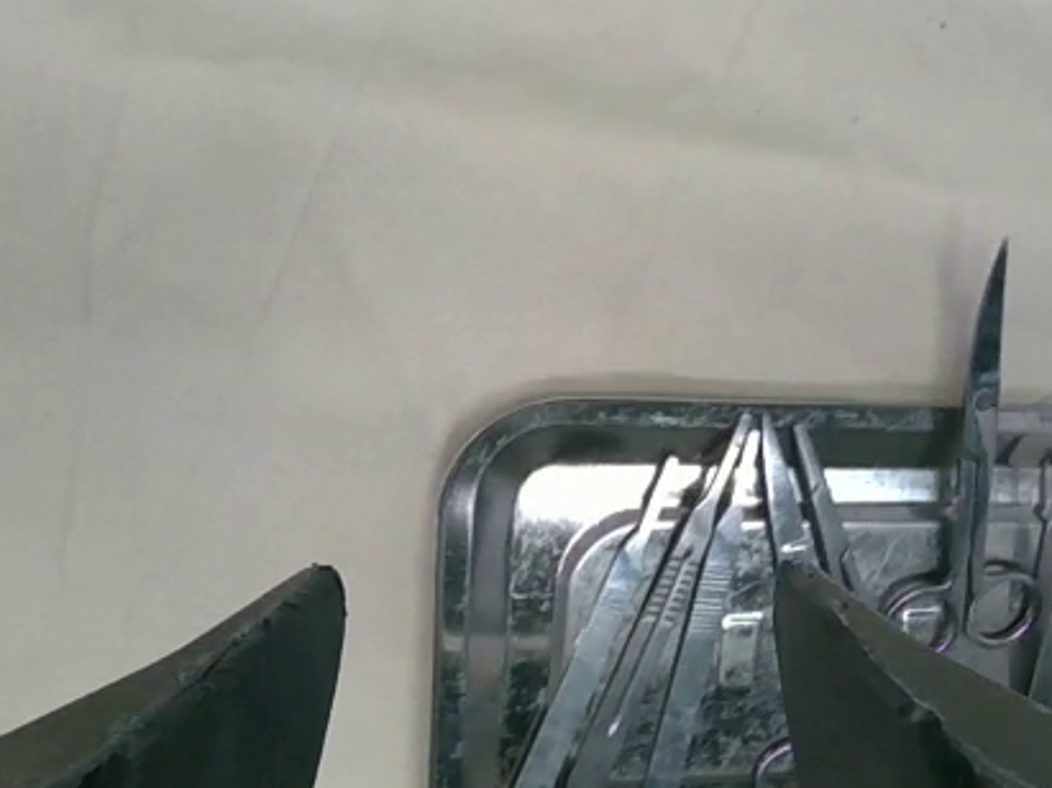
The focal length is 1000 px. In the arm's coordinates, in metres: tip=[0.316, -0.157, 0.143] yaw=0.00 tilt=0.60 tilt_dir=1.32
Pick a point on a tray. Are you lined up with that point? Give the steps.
Tray: pixel (538, 502)
Where the gripper would land if lowered vertically: (495, 383)
Error right in the image ≈ 0.011 m
Error up in the image ≈ -0.035 m
Image right, in the arm's axes = (cos(yaw), sin(yaw)) = (cos(0.00), sin(0.00)) = (1.000, 0.000)
Image up, in the arm's axes = (-sin(yaw), cos(yaw)) = (0.000, 1.000)
Move = error right × image right + error up × image up = 0.011 × (1.000, 0.000) + (-0.035) × (0.000, 1.000) = (0.011, -0.035) m
New position = tip + move = (0.316, -0.157) + (0.011, -0.035) = (0.327, -0.192) m
Length of the move = √(0.011² + (-0.035)²) = 0.037 m
Lined up (within 0.02 m)? 0.037 ≥ 0.02, so no
